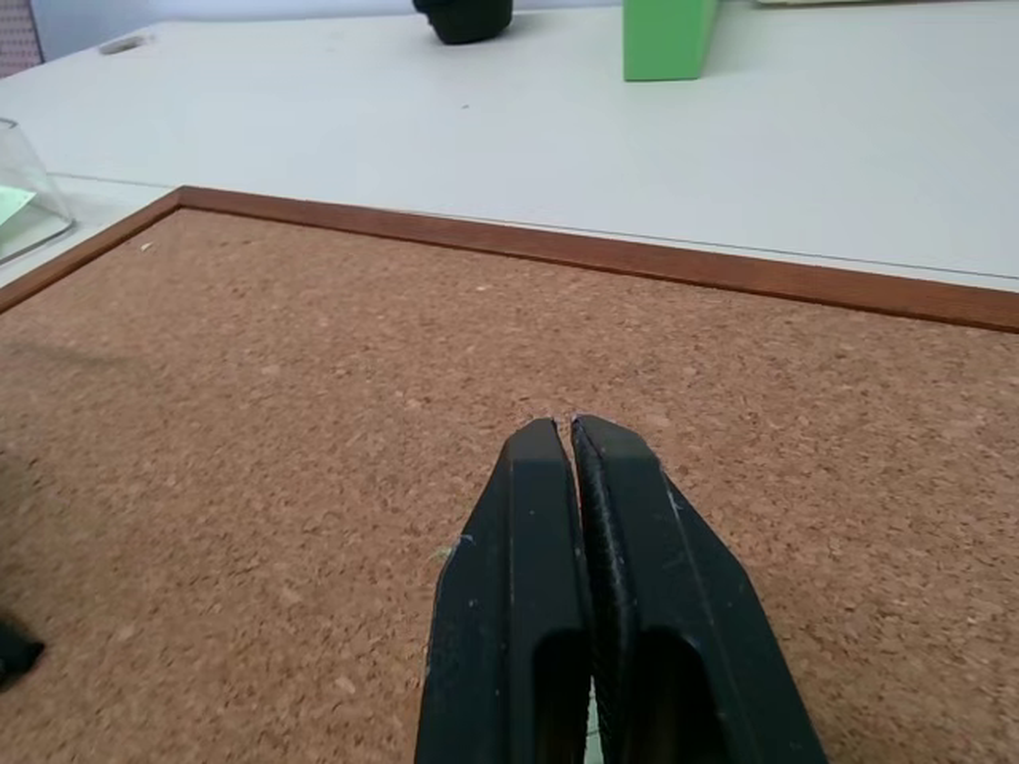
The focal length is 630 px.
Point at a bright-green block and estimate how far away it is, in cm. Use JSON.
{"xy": [666, 32], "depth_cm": 37.0}
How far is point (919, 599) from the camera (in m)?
0.116
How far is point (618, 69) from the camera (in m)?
0.416
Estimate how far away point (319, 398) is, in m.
0.184
